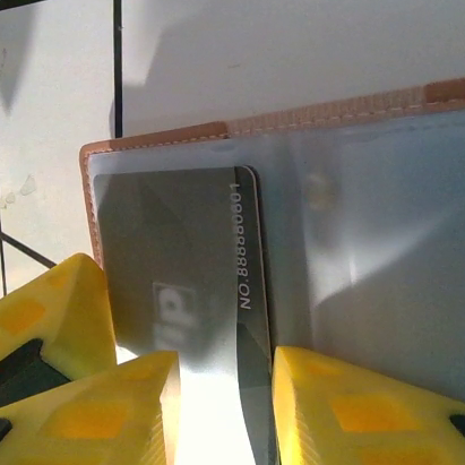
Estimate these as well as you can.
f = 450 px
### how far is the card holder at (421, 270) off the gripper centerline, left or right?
3.2 cm to the right

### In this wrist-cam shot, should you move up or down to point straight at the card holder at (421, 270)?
up

